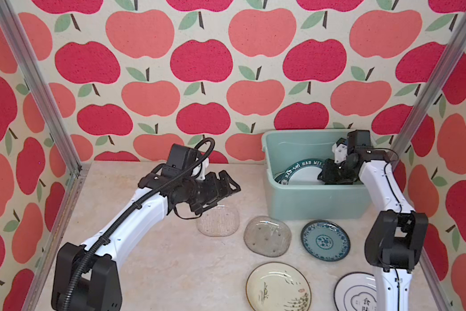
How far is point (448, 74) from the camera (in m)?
0.952
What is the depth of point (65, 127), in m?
1.134
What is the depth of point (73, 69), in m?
0.978
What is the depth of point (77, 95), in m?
1.047
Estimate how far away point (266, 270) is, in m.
0.937
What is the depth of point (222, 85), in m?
1.033
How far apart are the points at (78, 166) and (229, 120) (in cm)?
60.5
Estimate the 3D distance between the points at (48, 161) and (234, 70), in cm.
68.1
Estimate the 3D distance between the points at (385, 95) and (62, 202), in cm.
117.0
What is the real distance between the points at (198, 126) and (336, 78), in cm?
47.2
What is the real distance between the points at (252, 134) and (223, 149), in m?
0.126
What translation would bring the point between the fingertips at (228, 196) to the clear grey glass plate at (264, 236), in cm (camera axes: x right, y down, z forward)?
12.3, 12.7, 17.4
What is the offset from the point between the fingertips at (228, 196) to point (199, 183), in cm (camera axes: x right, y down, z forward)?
-7.1, -2.9, -10.4
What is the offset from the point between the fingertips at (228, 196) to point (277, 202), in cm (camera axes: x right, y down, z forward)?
15.7, 1.7, 13.4
